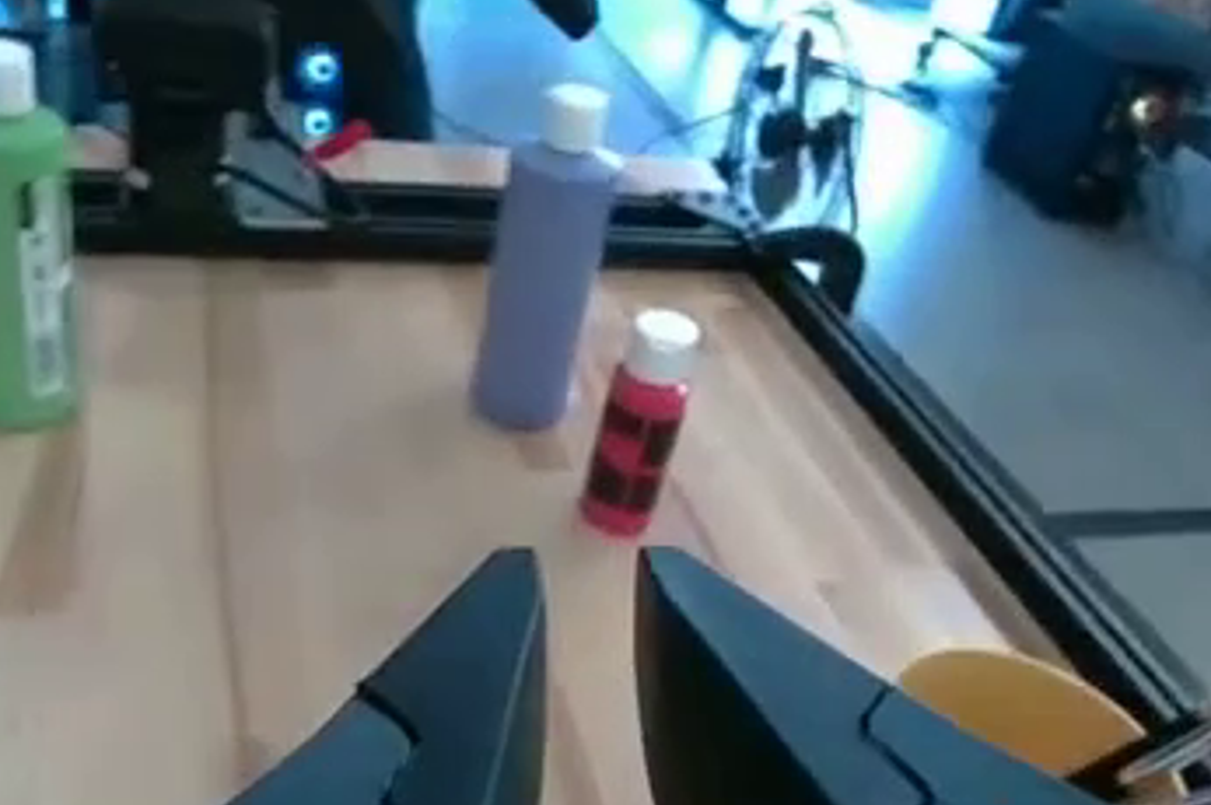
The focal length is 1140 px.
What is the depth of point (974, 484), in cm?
56.7
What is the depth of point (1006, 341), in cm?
269.7
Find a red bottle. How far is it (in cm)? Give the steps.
Location: (645, 400)
Endpoints: (608, 529), (674, 311)
Size in the image = √((674 - 608)² + (529 - 311)²) = 228 px
Real size ≈ 10.2 cm
Depth = focal length · real size / size in the image = 1140 · 10.2 / 228 = 51.0 cm
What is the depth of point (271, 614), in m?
0.438
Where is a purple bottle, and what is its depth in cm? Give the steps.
Location: (561, 187)
Endpoints: (507, 428), (583, 86)
Size in the image = √((583 - 507)² + (428 - 86)²) = 350 px
Real size ≈ 16.7 cm
Depth = focal length · real size / size in the image = 1140 · 16.7 / 350 = 54.4 cm
